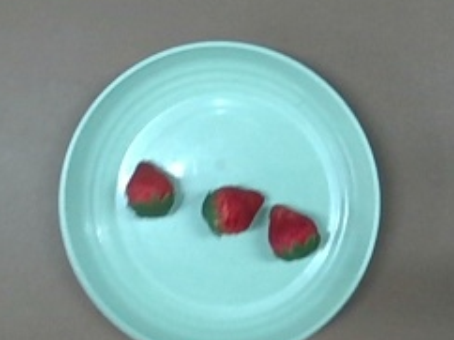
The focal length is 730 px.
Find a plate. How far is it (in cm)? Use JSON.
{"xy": [220, 307], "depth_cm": 47.5}
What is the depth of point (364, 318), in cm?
47.5
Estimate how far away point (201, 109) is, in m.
0.467
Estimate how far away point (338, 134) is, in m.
0.451
